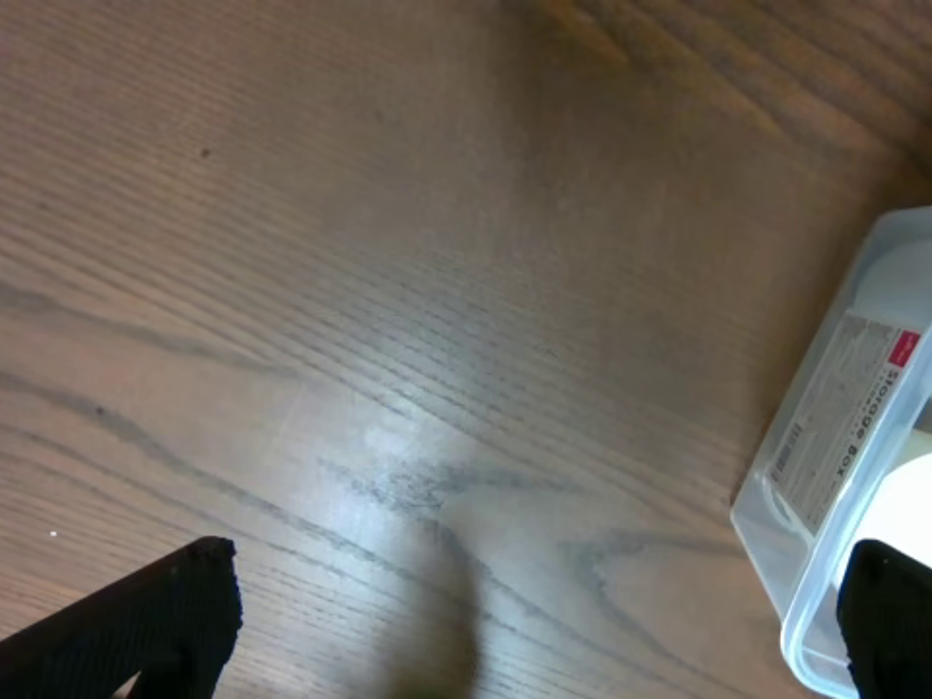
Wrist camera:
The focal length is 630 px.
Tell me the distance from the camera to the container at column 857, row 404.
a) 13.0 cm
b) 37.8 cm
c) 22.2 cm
c)
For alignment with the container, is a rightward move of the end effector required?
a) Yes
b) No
a)
